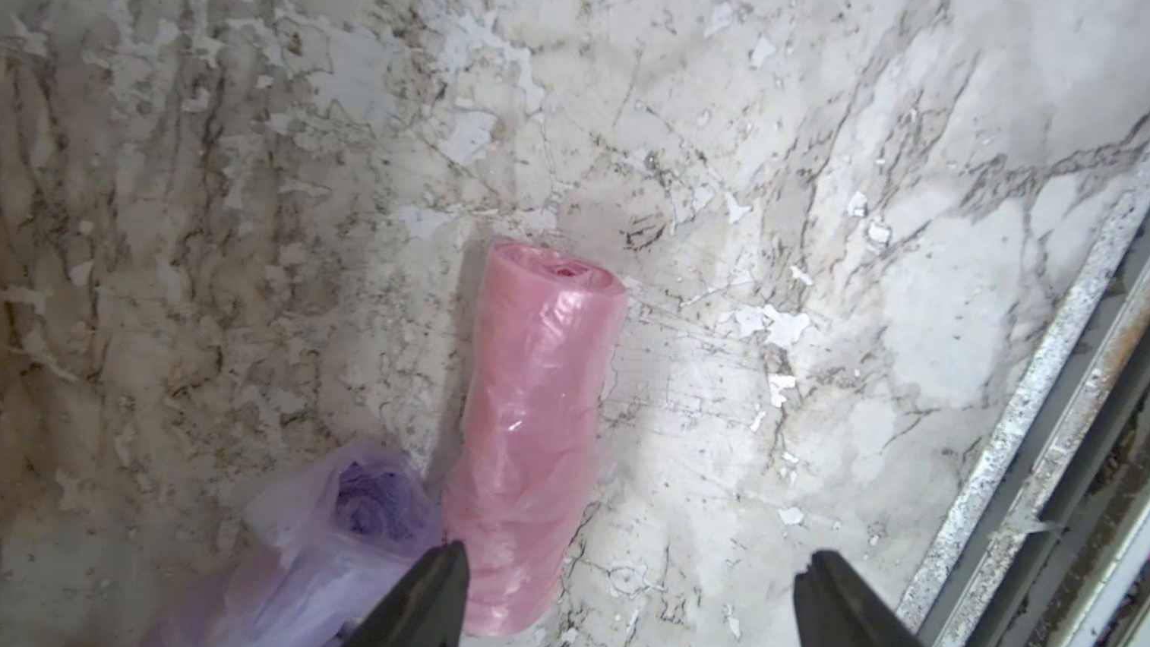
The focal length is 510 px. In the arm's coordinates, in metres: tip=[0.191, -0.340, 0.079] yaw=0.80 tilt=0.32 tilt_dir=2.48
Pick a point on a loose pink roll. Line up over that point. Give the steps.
Loose pink roll: pixel (535, 431)
Where the gripper would land: (632, 418)
Gap right in the image ≈ -0.024 m
Gap up in the image ≈ 0.010 m, after correcting for the viewing angle (in raw pixels, the point is below the landing spot)
Image right, in the arm's axes = (cos(yaw), sin(yaw)) = (cos(0.80), sin(0.80)) = (0.697, 0.717)
Image up, in the arm's axes = (-sin(yaw), cos(yaw)) = (-0.717, 0.697)
Move = gap right × image right + gap up × image up = -0.024 × (0.697, 0.717) + 0.010 × (-0.717, 0.697) = (-0.024, -0.010) m
Goal = tip + move = (0.191, -0.340) + (-0.024, -0.010) = (0.167, -0.350) m
Distance to move = √((-0.024)² + (-0.010)²) = 0.026 m
Lined up to begin with (within 0.02 m)? 0.026 ≥ 0.02, so no
